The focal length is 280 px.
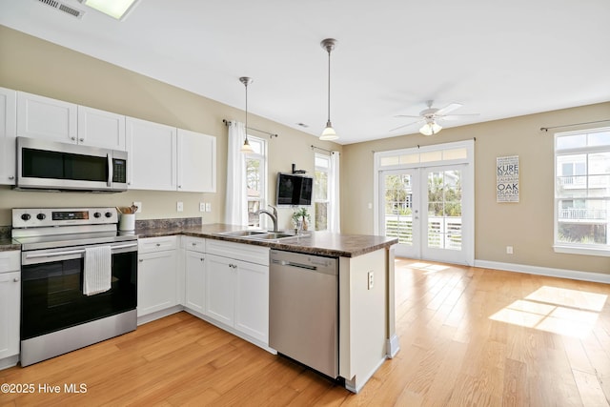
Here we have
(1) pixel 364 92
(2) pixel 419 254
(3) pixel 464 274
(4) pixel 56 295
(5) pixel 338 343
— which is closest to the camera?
(5) pixel 338 343

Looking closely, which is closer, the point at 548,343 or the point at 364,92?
the point at 548,343

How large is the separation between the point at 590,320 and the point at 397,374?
2416mm

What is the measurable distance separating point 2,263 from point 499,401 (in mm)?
3428

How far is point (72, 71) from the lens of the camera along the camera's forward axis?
2766 mm

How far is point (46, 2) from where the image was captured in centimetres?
211

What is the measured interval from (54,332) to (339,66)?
3559mm

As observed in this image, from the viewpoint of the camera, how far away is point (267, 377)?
6.40 feet

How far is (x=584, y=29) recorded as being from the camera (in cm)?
244

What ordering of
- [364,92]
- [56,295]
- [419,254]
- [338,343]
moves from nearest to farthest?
[338,343] < [56,295] < [364,92] < [419,254]

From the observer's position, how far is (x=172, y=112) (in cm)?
358

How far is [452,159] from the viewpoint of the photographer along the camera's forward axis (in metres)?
5.52

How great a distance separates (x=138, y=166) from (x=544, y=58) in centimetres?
440

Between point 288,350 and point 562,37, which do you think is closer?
point 288,350

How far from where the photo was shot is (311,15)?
2.27 meters

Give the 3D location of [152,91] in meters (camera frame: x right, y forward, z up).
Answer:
(-1.85, 3.37, 1.35)

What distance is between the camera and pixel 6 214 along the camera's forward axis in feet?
7.79

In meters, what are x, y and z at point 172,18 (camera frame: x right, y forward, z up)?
(-1.09, 2.30, 1.52)

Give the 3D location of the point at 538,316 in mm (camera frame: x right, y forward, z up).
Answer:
(2474, 2965, -1204)

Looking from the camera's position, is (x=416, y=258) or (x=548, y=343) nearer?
(x=548, y=343)

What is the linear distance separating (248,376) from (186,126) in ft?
10.1

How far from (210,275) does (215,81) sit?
234cm

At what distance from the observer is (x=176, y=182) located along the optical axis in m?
3.27
